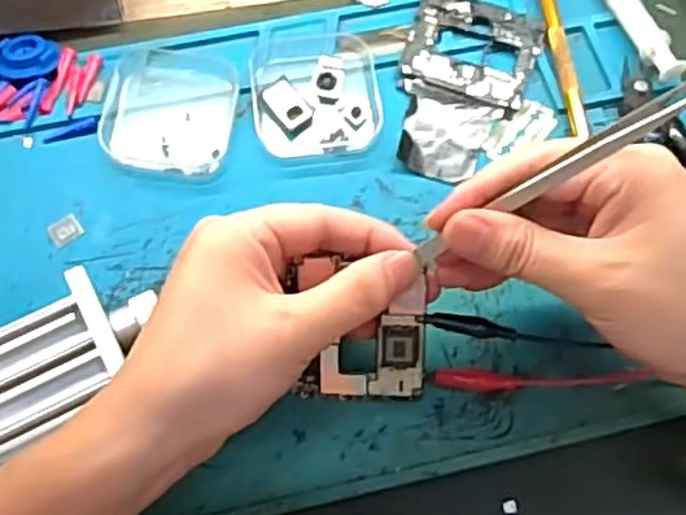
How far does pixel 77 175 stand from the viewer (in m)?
0.387

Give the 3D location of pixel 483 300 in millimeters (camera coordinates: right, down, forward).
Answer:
(64, 20, 372)

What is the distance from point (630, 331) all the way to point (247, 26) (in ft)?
0.838

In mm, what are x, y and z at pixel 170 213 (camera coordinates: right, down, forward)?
(-84, -21, 383)

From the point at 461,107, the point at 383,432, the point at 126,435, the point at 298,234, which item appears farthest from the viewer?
the point at 461,107

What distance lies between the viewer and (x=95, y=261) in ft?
1.221

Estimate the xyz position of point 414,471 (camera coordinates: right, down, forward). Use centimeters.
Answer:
(3.0, 9.0, 34.1)

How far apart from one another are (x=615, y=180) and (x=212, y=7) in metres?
0.251

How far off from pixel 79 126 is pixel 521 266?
0.232 m

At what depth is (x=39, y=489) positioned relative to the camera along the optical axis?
0.267 meters

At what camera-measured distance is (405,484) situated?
1.111ft

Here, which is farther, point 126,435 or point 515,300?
point 515,300

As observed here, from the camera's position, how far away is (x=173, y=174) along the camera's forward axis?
1.275ft

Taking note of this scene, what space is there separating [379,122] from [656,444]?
196 mm

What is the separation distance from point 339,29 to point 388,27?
26 millimetres

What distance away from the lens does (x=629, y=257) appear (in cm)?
28.4

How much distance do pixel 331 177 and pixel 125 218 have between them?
0.102 meters

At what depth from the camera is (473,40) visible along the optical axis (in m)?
0.424

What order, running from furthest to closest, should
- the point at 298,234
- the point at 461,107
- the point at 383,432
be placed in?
1. the point at 461,107
2. the point at 383,432
3. the point at 298,234

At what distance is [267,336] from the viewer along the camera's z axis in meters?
0.285

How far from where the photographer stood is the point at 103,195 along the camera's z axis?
15.12 inches

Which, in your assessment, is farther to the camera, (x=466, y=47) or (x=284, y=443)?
(x=466, y=47)

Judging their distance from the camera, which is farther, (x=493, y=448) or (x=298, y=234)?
(x=493, y=448)
